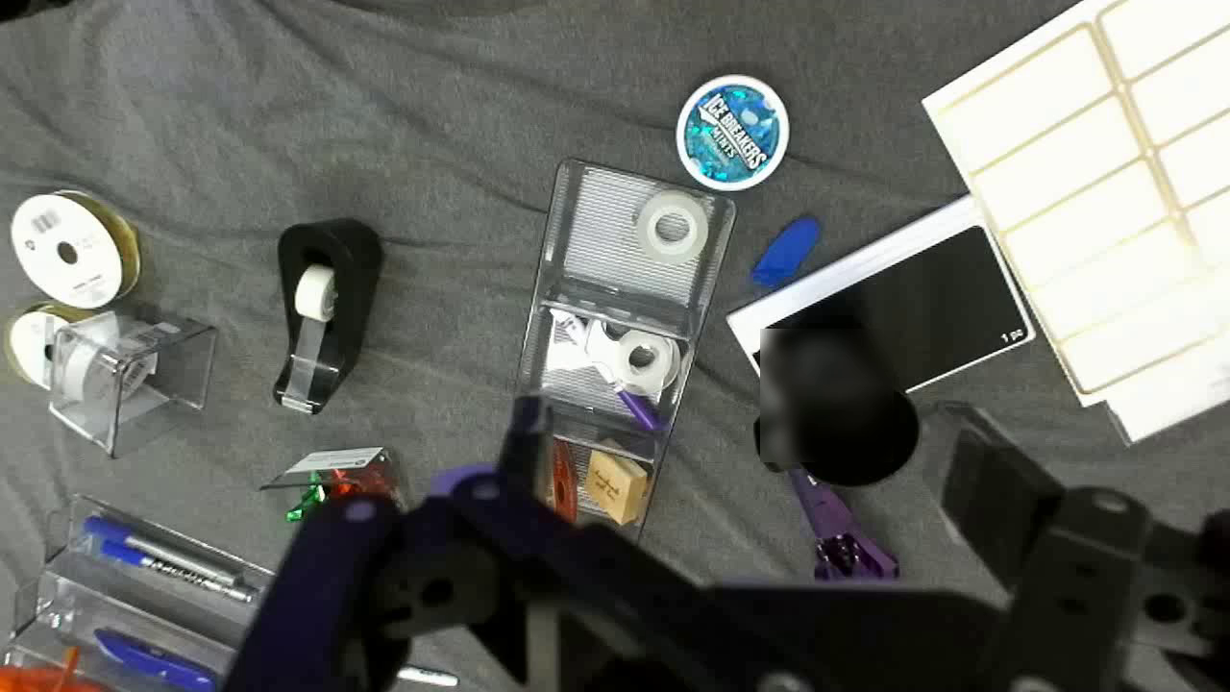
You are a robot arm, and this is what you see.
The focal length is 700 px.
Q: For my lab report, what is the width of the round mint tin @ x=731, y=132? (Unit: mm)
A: The width across the round mint tin @ x=731, y=132 works out to 79 mm.
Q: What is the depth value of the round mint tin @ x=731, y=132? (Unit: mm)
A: The distance from the camera to the round mint tin @ x=731, y=132 is 506 mm.
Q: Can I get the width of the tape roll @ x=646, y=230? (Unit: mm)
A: Side to side, the width of the tape roll @ x=646, y=230 is about 55 mm.
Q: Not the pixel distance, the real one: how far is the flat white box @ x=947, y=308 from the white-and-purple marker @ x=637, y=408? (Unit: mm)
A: The distance separating the flat white box @ x=947, y=308 and the white-and-purple marker @ x=637, y=408 is roughly 257 mm.
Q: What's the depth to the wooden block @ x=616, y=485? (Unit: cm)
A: The camera is separated from the wooden block @ x=616, y=485 by 59.4 cm.
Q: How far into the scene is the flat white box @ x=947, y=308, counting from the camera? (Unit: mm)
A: The depth of the flat white box @ x=947, y=308 is 546 mm.
